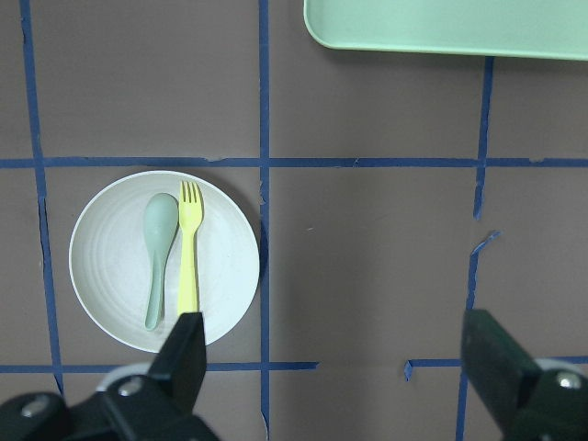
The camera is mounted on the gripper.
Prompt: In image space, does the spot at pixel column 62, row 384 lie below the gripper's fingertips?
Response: yes

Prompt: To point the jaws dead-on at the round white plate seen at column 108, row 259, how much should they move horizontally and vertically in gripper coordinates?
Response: left by 22.8 centimeters, down by 6.9 centimeters

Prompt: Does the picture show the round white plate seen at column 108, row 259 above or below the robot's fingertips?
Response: above

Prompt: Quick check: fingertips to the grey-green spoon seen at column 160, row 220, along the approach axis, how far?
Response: 28.8 centimeters

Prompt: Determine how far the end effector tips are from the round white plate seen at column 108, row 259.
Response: 37.9 centimeters

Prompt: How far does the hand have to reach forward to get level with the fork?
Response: 29.2 centimeters

